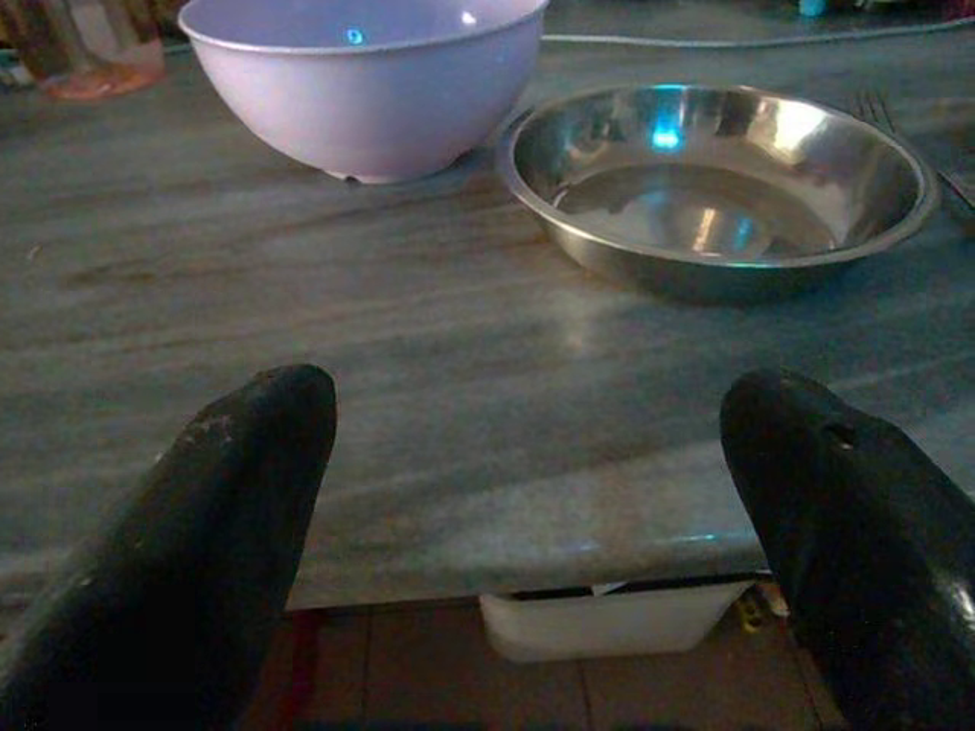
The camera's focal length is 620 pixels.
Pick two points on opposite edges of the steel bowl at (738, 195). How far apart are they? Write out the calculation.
True span ~ 12.8 cm
Opposite edges: (506, 184), (938, 205)
Span in pixels = sqrt((938 - 506)**2 + (205 - 184)**2) = 433 px
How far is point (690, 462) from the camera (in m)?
0.150
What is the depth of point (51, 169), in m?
0.285
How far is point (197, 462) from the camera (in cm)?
6.6
